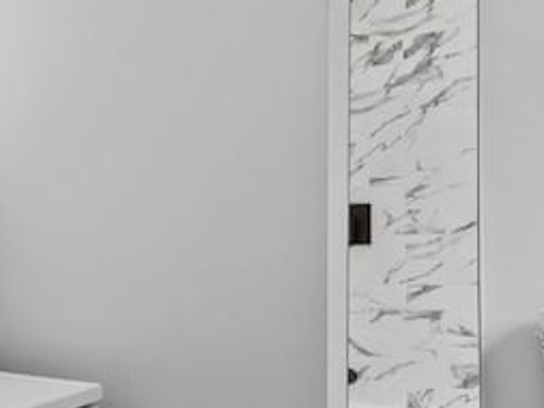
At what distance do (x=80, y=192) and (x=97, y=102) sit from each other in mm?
150

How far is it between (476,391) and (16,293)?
1.30 meters

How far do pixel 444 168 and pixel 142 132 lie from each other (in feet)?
3.56

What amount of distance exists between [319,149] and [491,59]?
3.62 ft

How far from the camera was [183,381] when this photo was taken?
924mm

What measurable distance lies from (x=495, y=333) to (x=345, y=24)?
3.83 feet

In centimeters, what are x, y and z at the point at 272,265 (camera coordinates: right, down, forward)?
(0, 9, 87)

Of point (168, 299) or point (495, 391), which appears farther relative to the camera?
point (495, 391)

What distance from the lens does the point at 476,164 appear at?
1778 millimetres

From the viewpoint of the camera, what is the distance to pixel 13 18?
3.65 ft

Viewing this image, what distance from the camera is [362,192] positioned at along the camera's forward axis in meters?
1.71

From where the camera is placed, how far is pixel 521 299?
173cm

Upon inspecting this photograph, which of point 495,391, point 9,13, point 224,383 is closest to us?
point 224,383

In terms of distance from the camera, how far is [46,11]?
1.08 metres

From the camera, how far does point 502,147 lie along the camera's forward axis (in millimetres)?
1757

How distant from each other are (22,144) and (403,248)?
3.74ft

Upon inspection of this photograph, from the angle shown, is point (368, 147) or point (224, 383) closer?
point (224, 383)

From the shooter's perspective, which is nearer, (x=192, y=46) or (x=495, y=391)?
(x=192, y=46)

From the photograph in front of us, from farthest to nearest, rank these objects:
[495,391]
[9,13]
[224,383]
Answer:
[495,391]
[9,13]
[224,383]

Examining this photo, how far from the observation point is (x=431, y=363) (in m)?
1.84

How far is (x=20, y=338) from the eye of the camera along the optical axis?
1062 millimetres

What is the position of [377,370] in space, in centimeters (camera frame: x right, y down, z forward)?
(30, 48, 178)

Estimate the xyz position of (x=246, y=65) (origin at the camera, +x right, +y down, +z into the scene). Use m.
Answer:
(-0.04, -0.19, 0.91)
